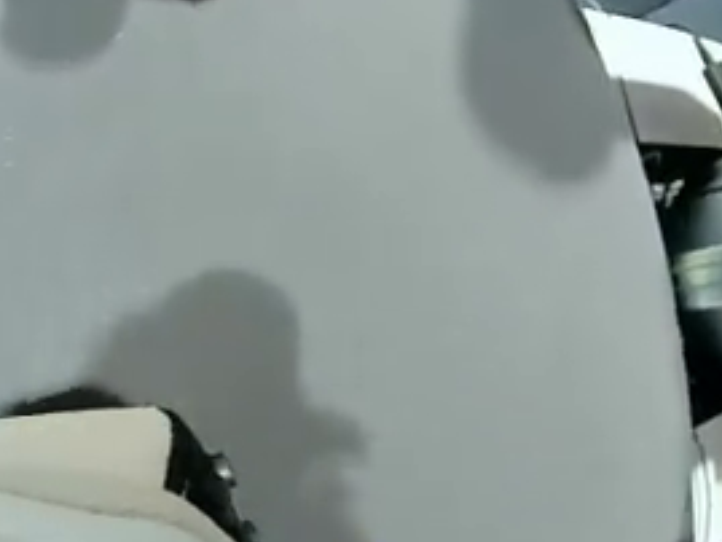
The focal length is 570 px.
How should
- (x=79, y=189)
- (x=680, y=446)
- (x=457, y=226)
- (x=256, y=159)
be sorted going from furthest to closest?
(x=680, y=446) > (x=457, y=226) > (x=256, y=159) > (x=79, y=189)

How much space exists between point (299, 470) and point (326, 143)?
7.09 inches

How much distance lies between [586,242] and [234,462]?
0.27 meters

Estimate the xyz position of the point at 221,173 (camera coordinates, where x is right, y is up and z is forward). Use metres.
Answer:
(-0.073, 0.054, 0.295)

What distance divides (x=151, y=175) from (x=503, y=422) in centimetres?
24.3

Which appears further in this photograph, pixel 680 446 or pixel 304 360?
pixel 680 446

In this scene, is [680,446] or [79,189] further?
[680,446]

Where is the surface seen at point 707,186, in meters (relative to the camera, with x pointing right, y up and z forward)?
(0.487, 0.144, 0.695)

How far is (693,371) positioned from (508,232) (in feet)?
1.99

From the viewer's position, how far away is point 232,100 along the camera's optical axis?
30.4cm

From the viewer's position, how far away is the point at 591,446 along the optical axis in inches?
13.54

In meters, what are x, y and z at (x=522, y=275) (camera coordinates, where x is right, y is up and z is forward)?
(0.100, 0.000, 0.345)

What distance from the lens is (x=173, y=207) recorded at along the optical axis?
0.930ft

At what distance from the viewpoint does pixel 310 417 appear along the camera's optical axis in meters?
0.29

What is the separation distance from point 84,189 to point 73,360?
9.0 cm

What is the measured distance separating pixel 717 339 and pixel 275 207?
65.8 cm

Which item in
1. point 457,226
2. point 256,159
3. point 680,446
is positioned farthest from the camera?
point 680,446

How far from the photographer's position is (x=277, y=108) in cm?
31.2

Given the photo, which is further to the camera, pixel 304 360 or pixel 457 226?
pixel 457 226

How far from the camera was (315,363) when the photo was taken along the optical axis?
29.3 centimetres

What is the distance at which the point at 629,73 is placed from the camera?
73.3cm

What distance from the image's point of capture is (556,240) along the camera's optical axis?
1.176 feet

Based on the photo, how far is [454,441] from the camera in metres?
0.31
